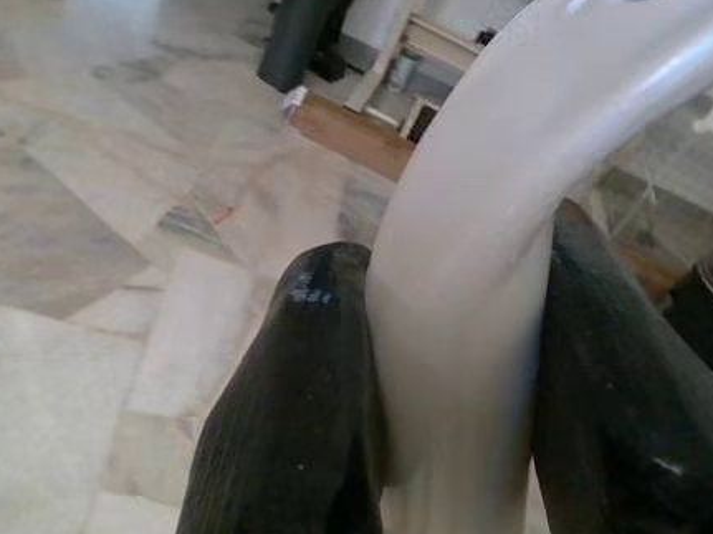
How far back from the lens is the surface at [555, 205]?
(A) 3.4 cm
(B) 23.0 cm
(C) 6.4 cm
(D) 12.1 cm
C
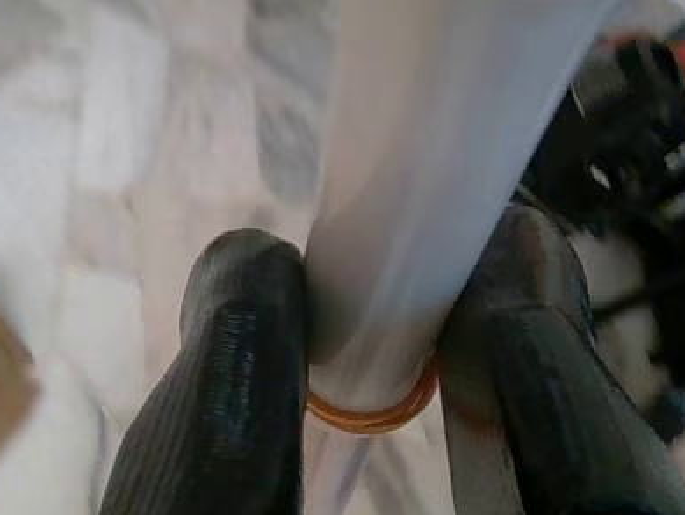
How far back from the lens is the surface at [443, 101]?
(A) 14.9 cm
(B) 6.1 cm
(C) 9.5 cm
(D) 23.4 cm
B
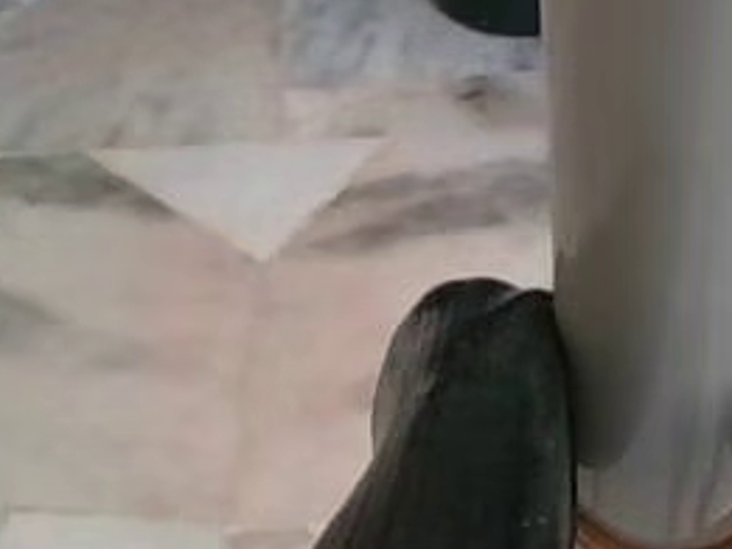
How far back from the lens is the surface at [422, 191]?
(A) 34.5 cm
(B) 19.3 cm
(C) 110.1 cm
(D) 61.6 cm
C
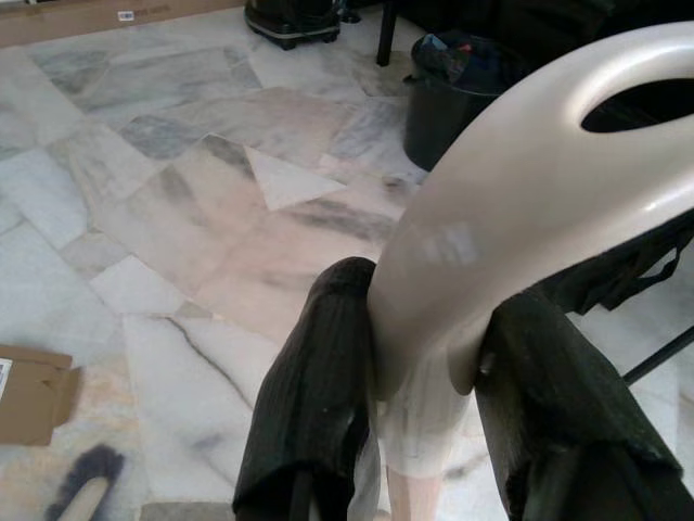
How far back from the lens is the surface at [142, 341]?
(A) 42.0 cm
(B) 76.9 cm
B
